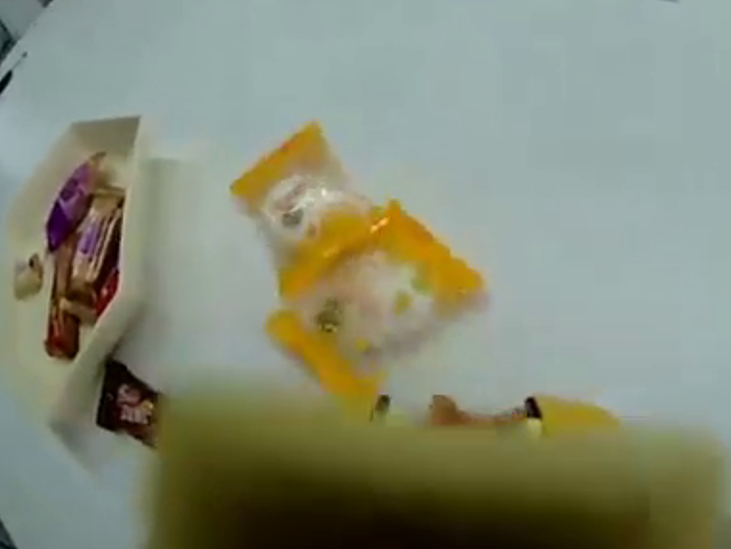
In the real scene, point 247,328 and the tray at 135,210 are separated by 9.0 centimetres, point to point.
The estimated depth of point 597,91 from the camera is 15.7 centimetres.
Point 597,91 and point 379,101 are 11.1 centimetres apart.
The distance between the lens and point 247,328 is 17.3 centimetres.
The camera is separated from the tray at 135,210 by 18.9 centimetres.
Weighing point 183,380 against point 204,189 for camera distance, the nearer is point 183,380.
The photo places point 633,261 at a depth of 12.9 centimetres.
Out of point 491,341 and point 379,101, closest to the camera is point 491,341.
